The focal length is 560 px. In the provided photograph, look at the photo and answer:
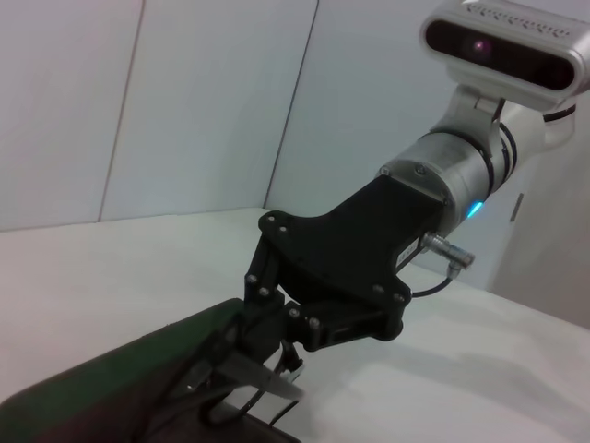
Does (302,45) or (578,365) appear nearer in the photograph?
(578,365)

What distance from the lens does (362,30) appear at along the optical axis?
0.89m

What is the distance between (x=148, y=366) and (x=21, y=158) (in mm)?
377

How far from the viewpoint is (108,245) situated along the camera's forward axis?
0.58m

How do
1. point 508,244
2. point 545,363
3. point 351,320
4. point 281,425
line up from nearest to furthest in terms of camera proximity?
1. point 351,320
2. point 281,425
3. point 545,363
4. point 508,244

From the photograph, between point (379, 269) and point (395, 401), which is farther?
point (395, 401)

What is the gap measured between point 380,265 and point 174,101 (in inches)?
18.62

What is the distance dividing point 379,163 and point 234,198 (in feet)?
0.78

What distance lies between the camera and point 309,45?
0.93 metres

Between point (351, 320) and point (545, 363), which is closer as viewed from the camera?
point (351, 320)

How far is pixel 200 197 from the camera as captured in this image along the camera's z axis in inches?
31.70

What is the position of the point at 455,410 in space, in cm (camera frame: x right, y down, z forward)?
(12.9, 14.4, 43.9)

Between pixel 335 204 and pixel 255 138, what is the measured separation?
17.3cm

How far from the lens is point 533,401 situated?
496 millimetres

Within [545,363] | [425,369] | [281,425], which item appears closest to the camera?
[281,425]

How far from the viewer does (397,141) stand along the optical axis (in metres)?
0.88

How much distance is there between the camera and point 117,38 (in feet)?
1.87

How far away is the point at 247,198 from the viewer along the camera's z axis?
936 millimetres

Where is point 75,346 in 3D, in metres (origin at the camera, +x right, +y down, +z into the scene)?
(-0.141, 0.081, 0.374)

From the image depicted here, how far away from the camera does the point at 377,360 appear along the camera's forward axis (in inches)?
19.28

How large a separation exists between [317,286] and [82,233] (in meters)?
0.40

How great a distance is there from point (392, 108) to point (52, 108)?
52.4 centimetres

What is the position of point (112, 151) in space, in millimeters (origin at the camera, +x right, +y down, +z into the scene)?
(-193, -79, 616)
